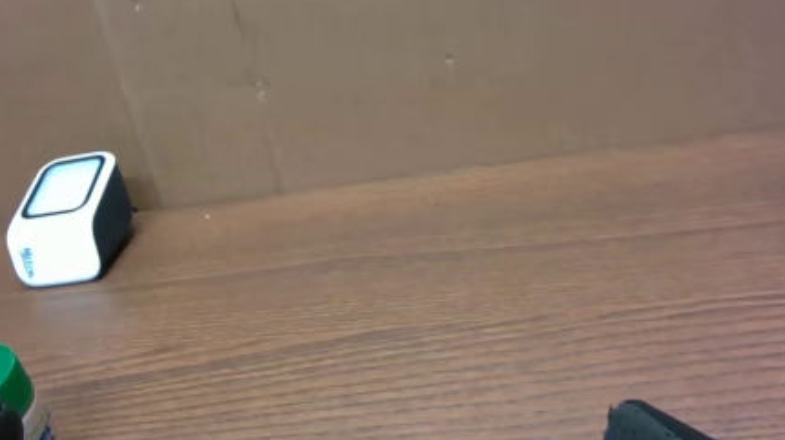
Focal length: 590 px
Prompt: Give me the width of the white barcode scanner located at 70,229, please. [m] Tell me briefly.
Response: Width-wise, the white barcode scanner located at 70,229 comes in at 0.117 meters.

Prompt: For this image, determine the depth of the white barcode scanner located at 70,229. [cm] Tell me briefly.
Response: The white barcode scanner located at 70,229 has a depth from the camera of 54.3 centimeters.

